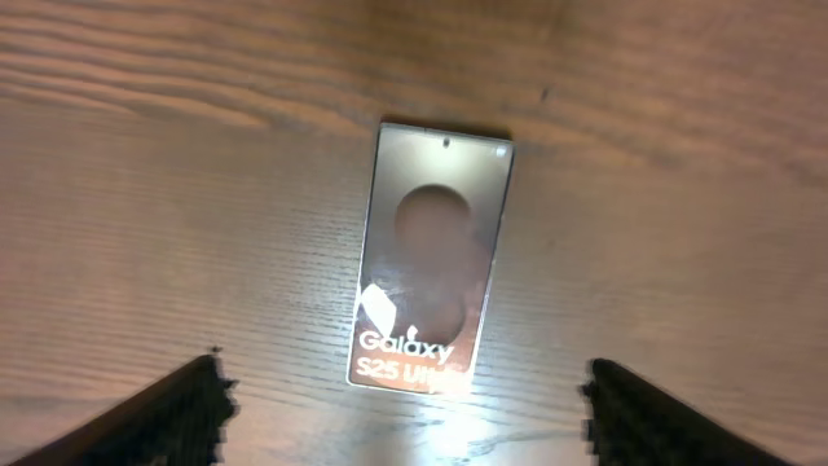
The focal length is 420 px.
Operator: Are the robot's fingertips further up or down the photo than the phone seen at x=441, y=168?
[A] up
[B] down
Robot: B
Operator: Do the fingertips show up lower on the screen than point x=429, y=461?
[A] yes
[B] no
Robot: B
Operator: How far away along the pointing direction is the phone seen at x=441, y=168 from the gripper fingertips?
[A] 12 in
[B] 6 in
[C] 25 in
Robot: B
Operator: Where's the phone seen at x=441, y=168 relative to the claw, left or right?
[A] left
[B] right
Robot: B
